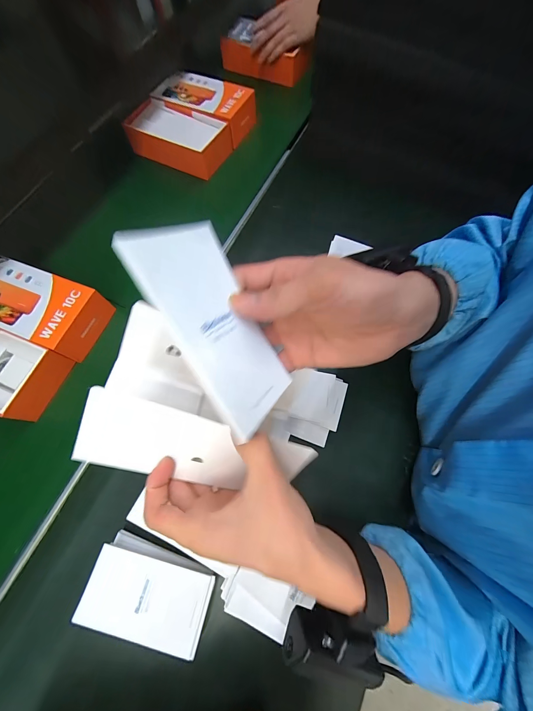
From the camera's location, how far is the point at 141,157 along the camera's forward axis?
0.57m

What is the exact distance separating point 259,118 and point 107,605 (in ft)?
2.80

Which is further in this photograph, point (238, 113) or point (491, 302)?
point (238, 113)

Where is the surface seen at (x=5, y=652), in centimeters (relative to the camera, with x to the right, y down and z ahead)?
(-27.0, 30.7, 28.7)

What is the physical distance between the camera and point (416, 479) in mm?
312

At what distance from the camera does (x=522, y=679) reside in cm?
20.5

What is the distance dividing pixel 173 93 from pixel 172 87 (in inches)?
1.15

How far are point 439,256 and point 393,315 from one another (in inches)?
4.80

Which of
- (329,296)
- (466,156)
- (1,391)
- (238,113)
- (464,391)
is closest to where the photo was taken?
(329,296)

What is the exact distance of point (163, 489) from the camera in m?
0.21

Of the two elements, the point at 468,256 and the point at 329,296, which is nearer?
the point at 329,296

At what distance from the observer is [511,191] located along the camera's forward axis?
448 mm

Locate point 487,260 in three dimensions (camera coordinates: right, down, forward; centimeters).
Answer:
(19.1, -8.2, 24.0)

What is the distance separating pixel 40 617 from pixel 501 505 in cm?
45.4

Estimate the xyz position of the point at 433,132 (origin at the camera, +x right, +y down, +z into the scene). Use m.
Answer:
(0.251, -0.335, 0.416)

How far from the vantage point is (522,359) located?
0.22 metres

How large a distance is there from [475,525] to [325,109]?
0.65 meters

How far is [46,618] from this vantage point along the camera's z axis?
0.955 feet

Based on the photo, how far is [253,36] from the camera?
0.64 m

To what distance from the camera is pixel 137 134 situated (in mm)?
525

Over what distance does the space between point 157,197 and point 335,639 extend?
757 mm

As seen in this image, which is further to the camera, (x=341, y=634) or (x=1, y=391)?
(x=1, y=391)

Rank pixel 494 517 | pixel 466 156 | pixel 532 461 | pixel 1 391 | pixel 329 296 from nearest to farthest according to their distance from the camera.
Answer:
1. pixel 329 296
2. pixel 532 461
3. pixel 494 517
4. pixel 1 391
5. pixel 466 156
